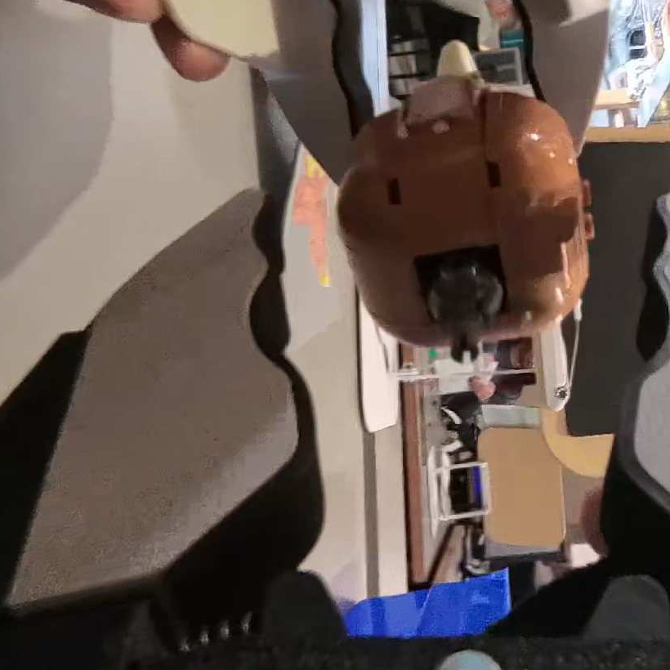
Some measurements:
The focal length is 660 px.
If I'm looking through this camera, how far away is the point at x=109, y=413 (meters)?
~0.086 m
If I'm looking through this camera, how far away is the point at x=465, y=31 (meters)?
~3.808 m
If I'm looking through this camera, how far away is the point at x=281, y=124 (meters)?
~0.360 m
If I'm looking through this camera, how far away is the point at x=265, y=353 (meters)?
~0.091 m
